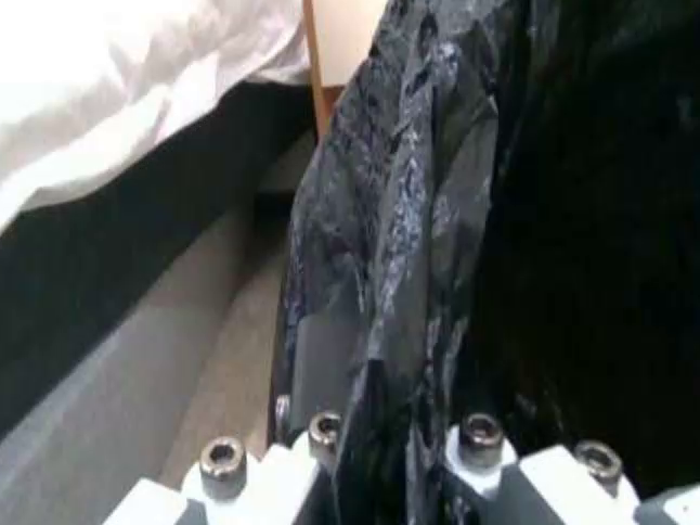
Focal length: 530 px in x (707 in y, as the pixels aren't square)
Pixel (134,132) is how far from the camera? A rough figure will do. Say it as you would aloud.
Four hundred thirty-nine millimetres
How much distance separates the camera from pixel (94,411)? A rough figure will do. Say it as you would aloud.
Four hundred sixty-six millimetres
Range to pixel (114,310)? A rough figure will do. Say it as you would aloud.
Four hundred ninety-five millimetres
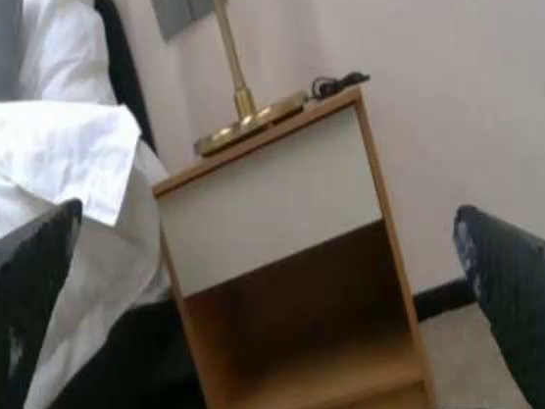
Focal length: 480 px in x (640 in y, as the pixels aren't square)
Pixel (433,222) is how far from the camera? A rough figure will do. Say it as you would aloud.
One thousand eighty millimetres
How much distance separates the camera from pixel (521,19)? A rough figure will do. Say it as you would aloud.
One thousand two millimetres
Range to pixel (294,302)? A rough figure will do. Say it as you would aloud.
One thousand ninety-seven millimetres
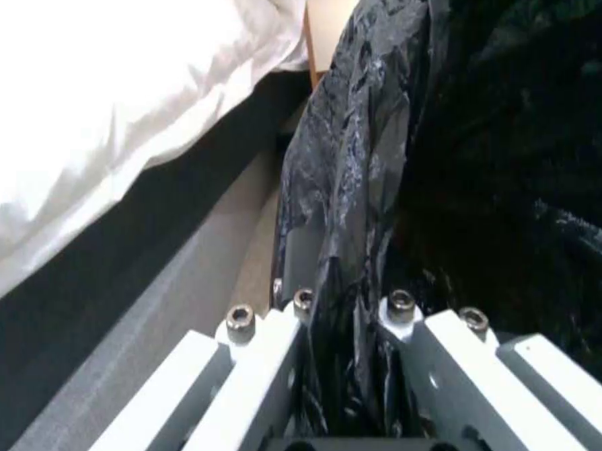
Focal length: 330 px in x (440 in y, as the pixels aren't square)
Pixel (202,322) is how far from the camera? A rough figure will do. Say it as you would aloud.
Five hundred fifty-eight millimetres
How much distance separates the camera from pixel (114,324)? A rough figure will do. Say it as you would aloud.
Four hundred six millimetres
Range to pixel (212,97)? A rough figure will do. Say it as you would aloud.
Four hundred sixty-six millimetres
